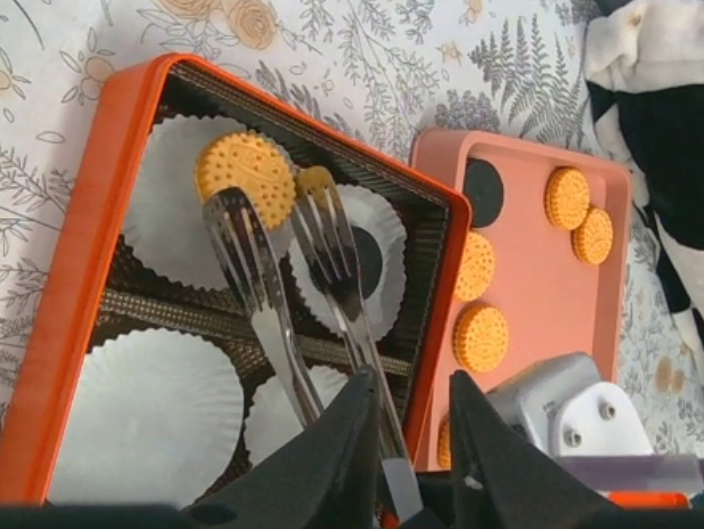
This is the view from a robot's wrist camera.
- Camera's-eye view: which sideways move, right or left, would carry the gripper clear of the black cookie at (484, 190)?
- Left
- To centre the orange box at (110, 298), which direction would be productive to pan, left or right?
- Left
